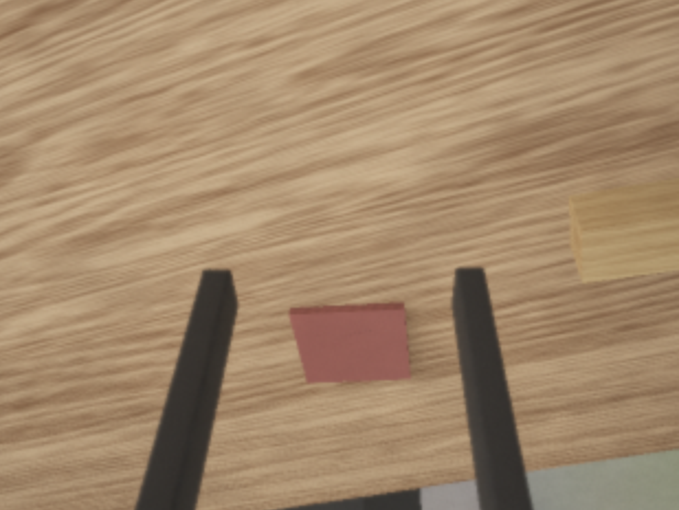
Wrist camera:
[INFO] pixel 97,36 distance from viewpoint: 10.6 inches
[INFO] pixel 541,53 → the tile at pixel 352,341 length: 8.2 inches
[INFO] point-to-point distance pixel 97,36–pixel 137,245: 4.8 inches
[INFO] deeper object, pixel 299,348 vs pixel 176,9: pixel 299,348
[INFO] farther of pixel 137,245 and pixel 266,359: pixel 266,359
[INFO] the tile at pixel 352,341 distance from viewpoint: 15.5 inches
